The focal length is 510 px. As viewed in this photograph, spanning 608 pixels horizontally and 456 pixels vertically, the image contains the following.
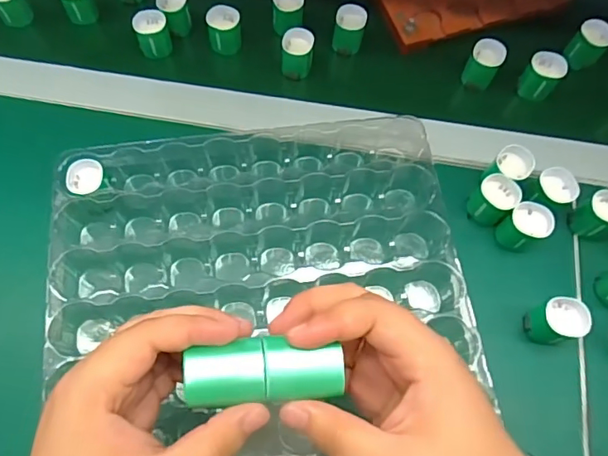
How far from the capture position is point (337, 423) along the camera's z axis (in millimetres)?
228

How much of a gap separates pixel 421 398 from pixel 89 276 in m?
0.28

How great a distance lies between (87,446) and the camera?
0.672 feet

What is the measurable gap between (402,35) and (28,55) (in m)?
0.39

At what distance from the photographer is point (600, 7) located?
111.9cm

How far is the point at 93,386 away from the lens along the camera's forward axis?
20.9 cm

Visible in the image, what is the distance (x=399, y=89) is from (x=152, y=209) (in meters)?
0.30

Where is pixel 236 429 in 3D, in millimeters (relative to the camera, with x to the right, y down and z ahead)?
(-29, 87, 221)

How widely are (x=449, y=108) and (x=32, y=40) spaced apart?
17.46 inches

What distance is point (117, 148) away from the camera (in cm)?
40.2

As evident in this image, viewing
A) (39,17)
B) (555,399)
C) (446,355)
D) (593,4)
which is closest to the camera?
(446,355)

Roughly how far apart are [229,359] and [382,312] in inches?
2.81

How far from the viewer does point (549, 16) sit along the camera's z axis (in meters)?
0.51

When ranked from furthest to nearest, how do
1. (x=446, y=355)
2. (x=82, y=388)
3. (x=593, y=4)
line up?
(x=593, y=4) > (x=446, y=355) > (x=82, y=388)

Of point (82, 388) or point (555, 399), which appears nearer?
point (82, 388)

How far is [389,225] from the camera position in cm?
42.4

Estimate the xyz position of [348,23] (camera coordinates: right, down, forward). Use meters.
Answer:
(0.041, -0.193, 0.479)

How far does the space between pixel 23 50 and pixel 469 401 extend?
53.2 cm

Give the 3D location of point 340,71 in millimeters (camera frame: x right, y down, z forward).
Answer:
(38, -166, 540)

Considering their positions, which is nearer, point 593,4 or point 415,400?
point 415,400

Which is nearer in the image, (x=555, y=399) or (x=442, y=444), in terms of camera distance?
(x=442, y=444)

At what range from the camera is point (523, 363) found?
396mm

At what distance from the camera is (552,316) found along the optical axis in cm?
37.2
